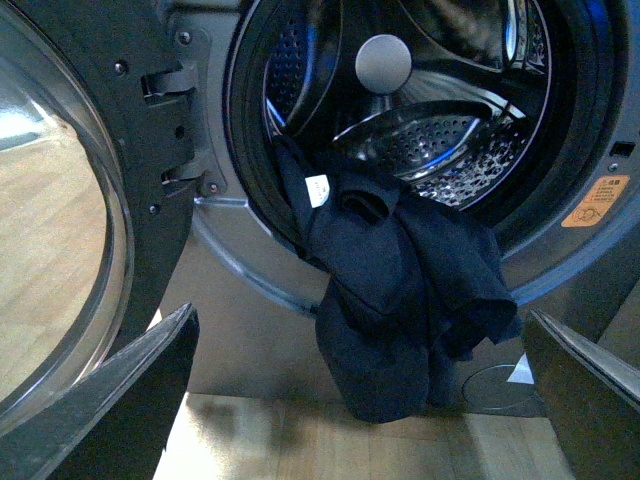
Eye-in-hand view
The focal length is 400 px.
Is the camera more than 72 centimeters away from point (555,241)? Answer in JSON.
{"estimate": false}
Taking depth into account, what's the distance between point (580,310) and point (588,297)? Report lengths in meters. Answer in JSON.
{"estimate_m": 0.023}
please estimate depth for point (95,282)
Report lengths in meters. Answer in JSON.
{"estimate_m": 0.340}
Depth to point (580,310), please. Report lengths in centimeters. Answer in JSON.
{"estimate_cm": 51.8}
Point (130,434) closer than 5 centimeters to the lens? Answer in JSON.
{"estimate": false}
